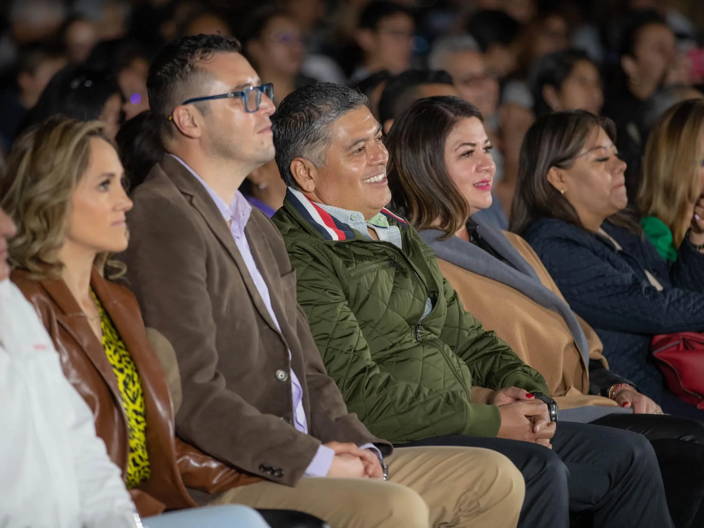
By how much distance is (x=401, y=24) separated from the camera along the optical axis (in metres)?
12.4

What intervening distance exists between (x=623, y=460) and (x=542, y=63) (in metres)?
6.75

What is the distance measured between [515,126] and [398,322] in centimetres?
609

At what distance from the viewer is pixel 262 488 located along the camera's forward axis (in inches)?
178

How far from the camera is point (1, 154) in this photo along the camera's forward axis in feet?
16.2

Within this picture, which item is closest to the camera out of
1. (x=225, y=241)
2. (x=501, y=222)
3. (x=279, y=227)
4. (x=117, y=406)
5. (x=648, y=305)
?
(x=117, y=406)

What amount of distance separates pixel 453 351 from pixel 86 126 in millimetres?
2277

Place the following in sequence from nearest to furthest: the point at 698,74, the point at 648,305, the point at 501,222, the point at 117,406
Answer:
the point at 117,406 < the point at 648,305 < the point at 501,222 < the point at 698,74

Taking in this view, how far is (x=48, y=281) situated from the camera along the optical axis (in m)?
4.09

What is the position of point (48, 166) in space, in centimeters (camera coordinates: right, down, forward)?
(-60, -19, 417)

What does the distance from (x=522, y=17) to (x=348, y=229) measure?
33.4ft

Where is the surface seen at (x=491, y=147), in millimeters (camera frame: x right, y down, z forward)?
(472, -395, 7093)

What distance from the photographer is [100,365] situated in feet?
13.3

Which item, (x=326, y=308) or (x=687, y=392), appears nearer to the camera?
(x=326, y=308)

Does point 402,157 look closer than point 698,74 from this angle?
Yes

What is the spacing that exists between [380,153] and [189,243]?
157 centimetres

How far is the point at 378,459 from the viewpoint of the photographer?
16.1ft

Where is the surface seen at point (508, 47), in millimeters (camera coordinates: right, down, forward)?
(1101, -1520, 14716)

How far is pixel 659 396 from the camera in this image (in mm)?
7463

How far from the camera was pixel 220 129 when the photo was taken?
16.6 ft

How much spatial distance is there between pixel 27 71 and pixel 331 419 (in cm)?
566

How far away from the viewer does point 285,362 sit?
4.84 meters

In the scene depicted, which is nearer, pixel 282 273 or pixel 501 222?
pixel 282 273
